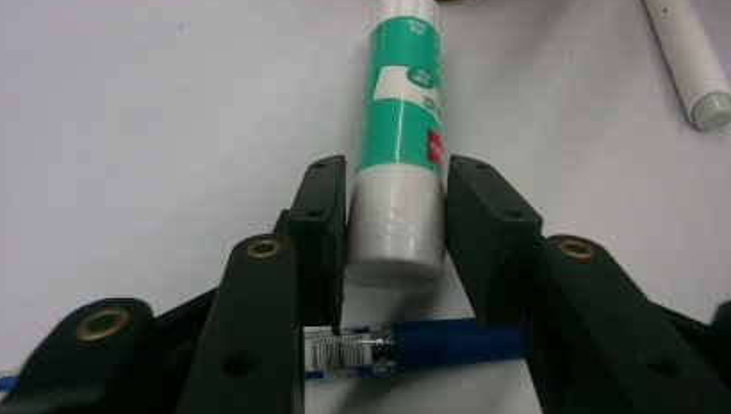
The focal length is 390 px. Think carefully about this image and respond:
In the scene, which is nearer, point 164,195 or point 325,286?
point 325,286

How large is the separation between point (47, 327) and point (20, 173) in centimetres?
5.5

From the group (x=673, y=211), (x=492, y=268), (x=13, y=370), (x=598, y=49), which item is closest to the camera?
(x=492, y=268)

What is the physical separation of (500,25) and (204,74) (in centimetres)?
12.0

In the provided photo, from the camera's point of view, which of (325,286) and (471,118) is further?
(471,118)

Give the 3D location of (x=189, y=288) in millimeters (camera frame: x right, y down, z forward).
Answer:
(-49, 23, 108)

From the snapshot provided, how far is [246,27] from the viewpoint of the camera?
0.516ft

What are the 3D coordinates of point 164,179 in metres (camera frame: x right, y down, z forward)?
(-0.065, -0.009, 0.125)

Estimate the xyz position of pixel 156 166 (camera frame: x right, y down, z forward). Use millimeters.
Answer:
(-69, -13, 127)

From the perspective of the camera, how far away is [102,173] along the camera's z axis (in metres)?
0.125

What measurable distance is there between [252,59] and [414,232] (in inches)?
4.16

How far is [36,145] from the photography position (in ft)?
0.428

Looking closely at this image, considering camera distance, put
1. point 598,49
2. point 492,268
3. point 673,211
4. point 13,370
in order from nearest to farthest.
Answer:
point 492,268, point 13,370, point 673,211, point 598,49

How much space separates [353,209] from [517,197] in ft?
0.118

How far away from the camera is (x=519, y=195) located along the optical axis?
0.249 ft

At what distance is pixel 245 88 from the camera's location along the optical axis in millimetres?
142

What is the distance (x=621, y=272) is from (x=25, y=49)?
21.0 cm

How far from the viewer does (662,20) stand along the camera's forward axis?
14.9 centimetres

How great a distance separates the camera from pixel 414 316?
105 mm

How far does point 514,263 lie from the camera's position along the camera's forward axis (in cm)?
7.1

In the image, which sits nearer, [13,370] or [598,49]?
[13,370]

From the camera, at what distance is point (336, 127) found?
13.4 centimetres
